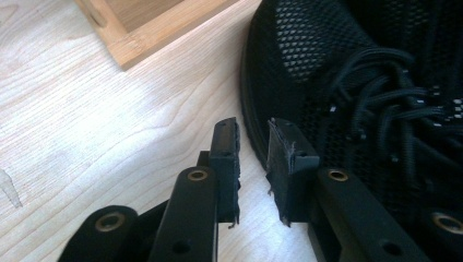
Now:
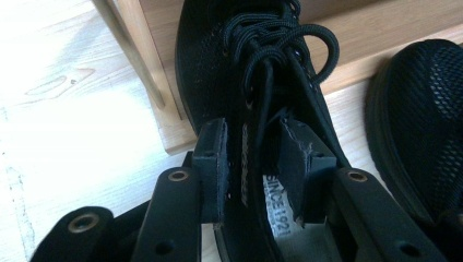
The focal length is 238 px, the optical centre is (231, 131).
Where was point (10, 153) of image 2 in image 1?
out of view
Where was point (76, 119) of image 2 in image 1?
[16, 60]
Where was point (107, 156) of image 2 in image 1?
[62, 89]
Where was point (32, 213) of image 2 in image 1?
[0, 160]
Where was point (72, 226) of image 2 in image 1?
on the gripper
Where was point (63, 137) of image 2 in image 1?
[8, 81]
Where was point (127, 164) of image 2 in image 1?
[85, 91]
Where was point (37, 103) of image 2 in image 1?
out of view
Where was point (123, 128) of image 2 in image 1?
[71, 58]
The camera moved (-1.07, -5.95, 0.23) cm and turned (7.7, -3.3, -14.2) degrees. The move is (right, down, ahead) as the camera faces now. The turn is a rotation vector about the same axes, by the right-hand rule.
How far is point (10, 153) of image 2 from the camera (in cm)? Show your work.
Same point in image 1: out of view, so can't triangulate
Depth ≈ 19.4 cm
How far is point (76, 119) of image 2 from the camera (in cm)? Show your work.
Same point in image 1: (16, 60)
Lens distortion: small
With the camera's turn undone = (16, 60) rotated by (-7.7, 3.3, 14.2) degrees = (66, 52)
Parallax in y = 52 - 119 = -67 px
Pixels from centre = 52 - 131 = -79 px
Depth = (focal length · move down - pixels from centre · move ahead) / parallax = (238 · (-5.95) - (-79) · 0.23) / (-67) = (-1416.1 - (-18.17)) / (-67) = -1397.93 / (-67) = 20.9 cm
